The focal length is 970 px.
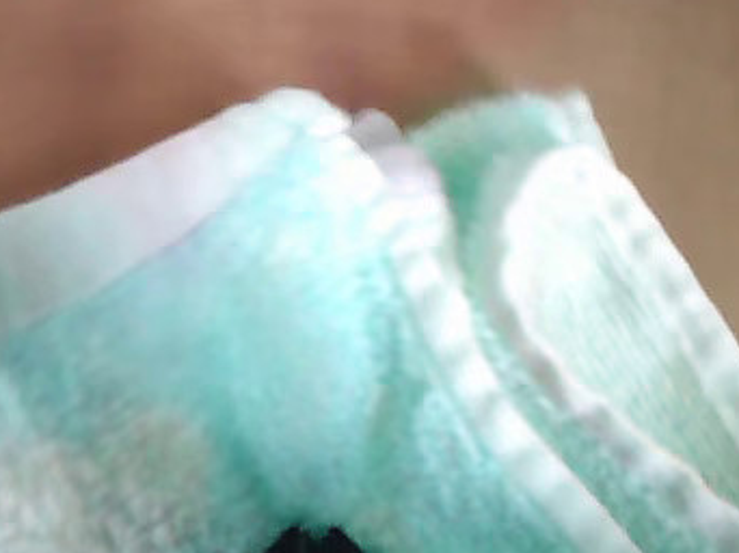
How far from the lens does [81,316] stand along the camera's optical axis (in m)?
0.127

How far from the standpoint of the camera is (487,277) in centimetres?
13.3

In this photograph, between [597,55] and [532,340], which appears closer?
[532,340]

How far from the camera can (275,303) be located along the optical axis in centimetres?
12.9

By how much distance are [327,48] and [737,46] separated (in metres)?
0.065

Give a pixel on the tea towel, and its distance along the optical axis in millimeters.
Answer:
[245, 329], 128 millimeters

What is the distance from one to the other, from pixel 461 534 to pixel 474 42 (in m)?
0.085

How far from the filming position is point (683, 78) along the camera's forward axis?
16.2cm

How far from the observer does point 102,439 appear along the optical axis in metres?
0.121

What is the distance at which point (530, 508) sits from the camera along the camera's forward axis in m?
0.119

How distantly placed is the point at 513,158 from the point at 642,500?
5.0 centimetres

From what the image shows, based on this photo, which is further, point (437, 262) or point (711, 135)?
point (711, 135)

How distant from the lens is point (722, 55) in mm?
164

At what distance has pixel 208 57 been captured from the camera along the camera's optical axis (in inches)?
6.59

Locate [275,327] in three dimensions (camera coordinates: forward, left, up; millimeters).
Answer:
(128, 12, -7)

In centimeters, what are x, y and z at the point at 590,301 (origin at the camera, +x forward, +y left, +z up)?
(13.6, -3.0, -0.4)
